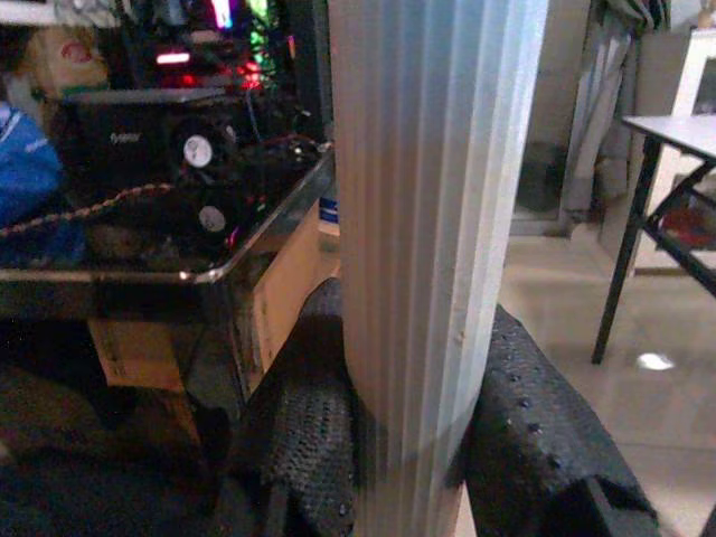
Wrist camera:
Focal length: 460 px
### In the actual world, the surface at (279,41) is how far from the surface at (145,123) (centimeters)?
35.5

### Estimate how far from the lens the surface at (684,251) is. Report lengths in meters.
0.909

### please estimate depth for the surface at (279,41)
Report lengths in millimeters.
1026

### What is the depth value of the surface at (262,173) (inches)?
32.9

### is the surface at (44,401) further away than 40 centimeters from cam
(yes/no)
Yes

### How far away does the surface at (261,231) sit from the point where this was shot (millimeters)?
612

